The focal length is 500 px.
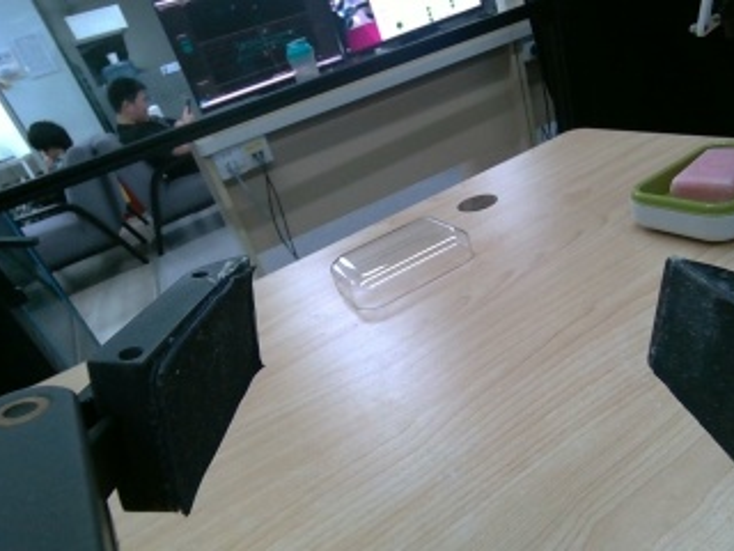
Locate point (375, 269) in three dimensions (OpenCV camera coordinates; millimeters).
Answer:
(10, -6, 521)

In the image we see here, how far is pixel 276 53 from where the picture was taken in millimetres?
1194

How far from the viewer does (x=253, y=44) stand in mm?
1181

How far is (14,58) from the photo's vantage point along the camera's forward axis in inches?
139.73

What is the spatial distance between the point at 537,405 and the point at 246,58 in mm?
1124

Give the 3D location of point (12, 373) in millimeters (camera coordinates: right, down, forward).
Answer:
(-737, 204, 1091)

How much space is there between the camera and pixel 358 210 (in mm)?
1493

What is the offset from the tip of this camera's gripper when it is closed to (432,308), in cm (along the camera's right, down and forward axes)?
(4.1, 2.8, 33.1)

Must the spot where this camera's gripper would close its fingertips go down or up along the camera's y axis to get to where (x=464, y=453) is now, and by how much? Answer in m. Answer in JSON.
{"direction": "down", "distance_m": 0.104}

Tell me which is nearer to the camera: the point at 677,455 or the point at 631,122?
the point at 677,455

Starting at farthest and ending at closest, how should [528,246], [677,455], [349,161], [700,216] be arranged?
[349,161]
[528,246]
[700,216]
[677,455]

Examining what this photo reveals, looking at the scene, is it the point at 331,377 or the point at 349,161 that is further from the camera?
the point at 349,161

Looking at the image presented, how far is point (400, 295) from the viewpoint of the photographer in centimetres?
48.0

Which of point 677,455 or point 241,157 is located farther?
point 241,157

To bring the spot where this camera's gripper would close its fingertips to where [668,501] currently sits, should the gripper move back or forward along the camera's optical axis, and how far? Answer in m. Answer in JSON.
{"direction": "forward", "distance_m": 0.113}

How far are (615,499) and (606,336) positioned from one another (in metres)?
0.127

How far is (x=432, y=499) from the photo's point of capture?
0.898ft

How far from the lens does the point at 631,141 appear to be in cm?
63.4

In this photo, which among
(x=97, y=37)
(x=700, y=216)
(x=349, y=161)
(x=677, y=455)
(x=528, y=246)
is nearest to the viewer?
(x=677, y=455)

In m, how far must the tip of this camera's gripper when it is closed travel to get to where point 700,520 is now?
0.197

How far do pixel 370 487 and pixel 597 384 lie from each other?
0.501 feet

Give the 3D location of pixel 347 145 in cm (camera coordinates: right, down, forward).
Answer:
(-5.1, -36.0, 139.3)

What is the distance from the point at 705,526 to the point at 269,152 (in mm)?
1243

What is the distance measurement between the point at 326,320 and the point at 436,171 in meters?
1.145

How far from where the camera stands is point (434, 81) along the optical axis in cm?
140.2

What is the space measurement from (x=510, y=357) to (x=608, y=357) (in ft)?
0.217

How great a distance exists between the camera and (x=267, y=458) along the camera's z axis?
34.9cm
